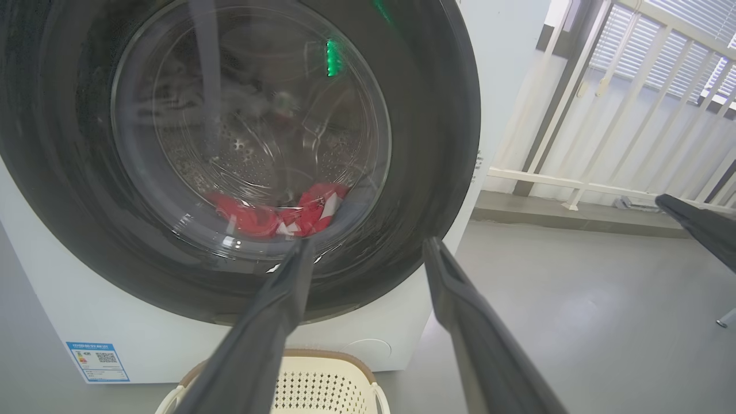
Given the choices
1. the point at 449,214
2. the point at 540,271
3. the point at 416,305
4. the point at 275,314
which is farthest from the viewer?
the point at 540,271

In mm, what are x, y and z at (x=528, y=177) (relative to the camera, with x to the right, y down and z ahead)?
(889, -248, 1544)

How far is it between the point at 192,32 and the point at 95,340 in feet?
1.572

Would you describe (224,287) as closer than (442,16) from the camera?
No

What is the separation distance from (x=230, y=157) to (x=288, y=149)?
0.084 metres

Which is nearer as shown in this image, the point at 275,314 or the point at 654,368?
the point at 275,314

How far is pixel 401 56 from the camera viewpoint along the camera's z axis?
272 mm

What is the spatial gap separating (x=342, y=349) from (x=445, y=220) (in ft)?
1.107

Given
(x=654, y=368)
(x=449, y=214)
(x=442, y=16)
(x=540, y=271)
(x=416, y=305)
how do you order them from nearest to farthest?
(x=442, y=16) < (x=449, y=214) < (x=416, y=305) < (x=654, y=368) < (x=540, y=271)

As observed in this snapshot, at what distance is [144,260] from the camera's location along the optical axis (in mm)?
338

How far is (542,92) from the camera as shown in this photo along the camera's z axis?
1.408 meters

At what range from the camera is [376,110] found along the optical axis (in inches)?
13.25

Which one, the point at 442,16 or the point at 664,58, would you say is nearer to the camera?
the point at 442,16

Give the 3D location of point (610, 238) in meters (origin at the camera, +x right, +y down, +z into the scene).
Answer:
(1.364, 0.096, 1.535)

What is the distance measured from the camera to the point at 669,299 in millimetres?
1089

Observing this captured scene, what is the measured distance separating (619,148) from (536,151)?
1.550 feet

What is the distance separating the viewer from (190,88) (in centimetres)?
32.4

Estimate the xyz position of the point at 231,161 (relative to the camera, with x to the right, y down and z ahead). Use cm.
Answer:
(-20.1, -8.8, 40.3)

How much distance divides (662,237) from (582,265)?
3.241 ft

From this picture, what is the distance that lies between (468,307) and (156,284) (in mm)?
415

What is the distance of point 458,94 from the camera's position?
28.4 cm

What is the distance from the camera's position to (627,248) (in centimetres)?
145.0

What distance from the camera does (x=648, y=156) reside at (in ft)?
5.091
